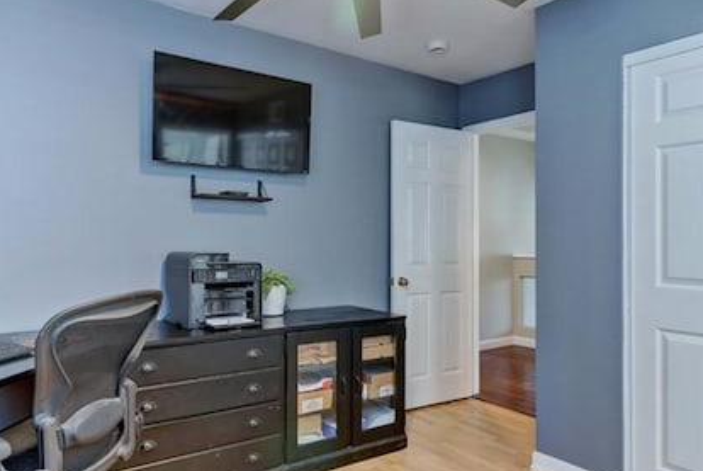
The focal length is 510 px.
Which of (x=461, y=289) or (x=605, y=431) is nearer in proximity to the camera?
(x=605, y=431)

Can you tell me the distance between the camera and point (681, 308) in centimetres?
231

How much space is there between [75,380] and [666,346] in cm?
241

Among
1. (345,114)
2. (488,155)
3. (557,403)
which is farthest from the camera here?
(488,155)

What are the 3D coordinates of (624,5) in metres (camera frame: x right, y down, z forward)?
(1.29, -1.09, 2.55)

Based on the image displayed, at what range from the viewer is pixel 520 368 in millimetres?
5003

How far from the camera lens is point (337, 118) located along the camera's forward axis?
3.54 metres

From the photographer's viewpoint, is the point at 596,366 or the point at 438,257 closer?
the point at 596,366

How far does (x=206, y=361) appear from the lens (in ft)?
7.73

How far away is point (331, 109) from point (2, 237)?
6.89 ft

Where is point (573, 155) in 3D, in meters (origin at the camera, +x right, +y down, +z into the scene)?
(1.15, -0.41, 2.76)

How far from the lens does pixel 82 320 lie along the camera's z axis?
1538 millimetres

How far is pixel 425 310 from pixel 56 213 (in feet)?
8.21

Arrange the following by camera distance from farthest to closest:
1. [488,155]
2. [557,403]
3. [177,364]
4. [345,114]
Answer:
[488,155] > [345,114] > [557,403] > [177,364]

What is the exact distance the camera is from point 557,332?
2795 mm

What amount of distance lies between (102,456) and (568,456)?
2237 mm

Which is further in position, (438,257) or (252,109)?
(438,257)

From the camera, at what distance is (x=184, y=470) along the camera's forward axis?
2.27 m

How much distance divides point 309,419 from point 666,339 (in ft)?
5.74

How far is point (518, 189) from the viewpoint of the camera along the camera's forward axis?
20.1ft

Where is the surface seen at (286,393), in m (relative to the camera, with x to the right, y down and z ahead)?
(-0.34, 0.82, 2.62)

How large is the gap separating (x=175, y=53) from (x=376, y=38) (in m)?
1.25

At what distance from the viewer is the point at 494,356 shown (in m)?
5.52
